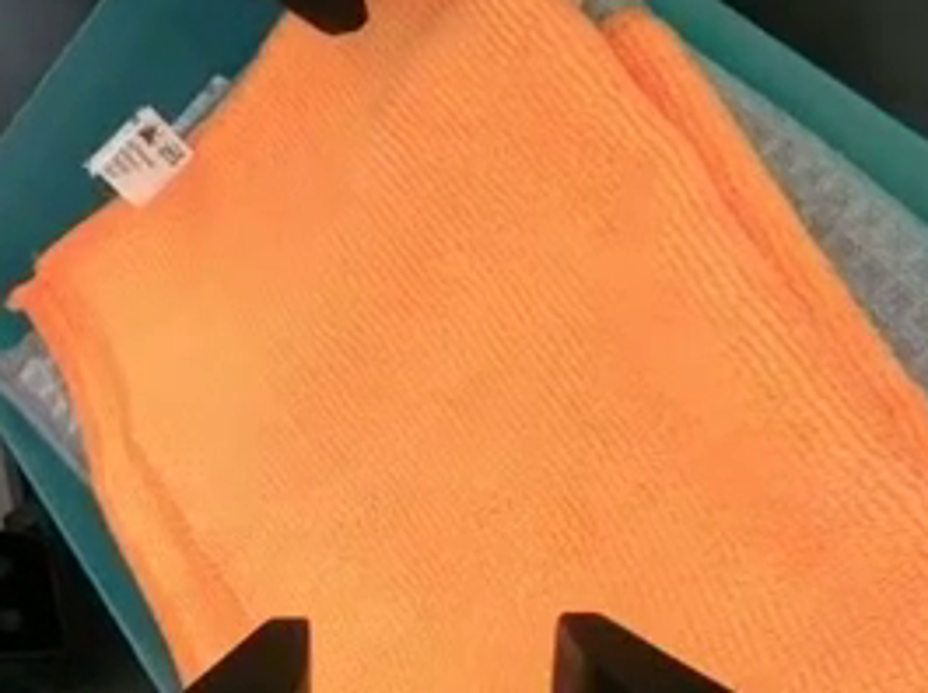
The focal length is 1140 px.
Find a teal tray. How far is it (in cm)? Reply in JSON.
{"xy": [169, 36], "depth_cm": 31.7}
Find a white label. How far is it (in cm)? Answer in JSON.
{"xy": [141, 159], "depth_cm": 28.9}
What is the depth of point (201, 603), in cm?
25.0
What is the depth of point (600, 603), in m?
0.204
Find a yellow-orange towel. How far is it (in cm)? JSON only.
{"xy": [492, 386], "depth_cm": 22.3}
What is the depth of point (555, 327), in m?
0.216
